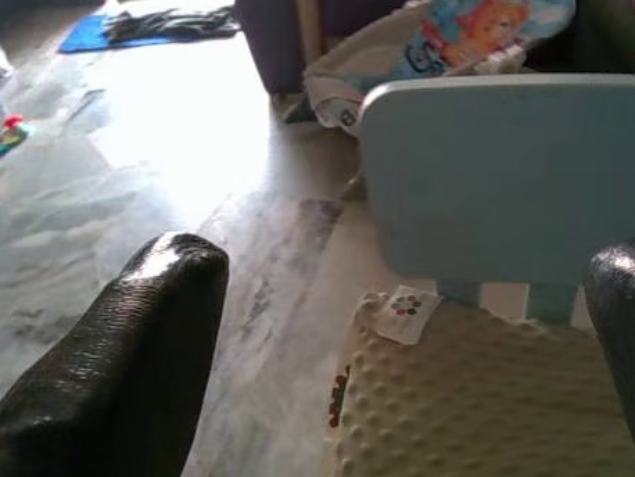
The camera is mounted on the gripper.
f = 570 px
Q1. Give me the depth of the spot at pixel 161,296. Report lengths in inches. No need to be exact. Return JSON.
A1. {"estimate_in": 3}

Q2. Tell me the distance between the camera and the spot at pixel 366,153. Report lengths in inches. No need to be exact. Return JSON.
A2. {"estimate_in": 19}

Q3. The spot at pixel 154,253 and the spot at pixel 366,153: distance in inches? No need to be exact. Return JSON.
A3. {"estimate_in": 16}

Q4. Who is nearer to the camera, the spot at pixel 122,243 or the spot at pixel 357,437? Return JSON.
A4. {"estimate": "spot at pixel 357,437"}

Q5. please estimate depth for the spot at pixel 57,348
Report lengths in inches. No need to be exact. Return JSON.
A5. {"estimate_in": 3}

